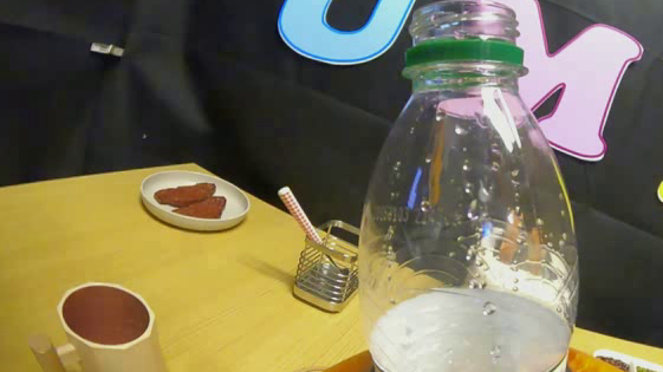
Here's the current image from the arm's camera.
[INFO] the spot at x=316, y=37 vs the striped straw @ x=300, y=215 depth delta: 30.9 cm
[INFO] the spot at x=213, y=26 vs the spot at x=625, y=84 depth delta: 34.5 cm
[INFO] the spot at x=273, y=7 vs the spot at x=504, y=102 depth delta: 70.2 cm
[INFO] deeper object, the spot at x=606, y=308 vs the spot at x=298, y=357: The spot at x=606, y=308
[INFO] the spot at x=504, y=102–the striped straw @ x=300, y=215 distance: 37.0 cm
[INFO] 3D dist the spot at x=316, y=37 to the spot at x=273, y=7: 15.7 cm
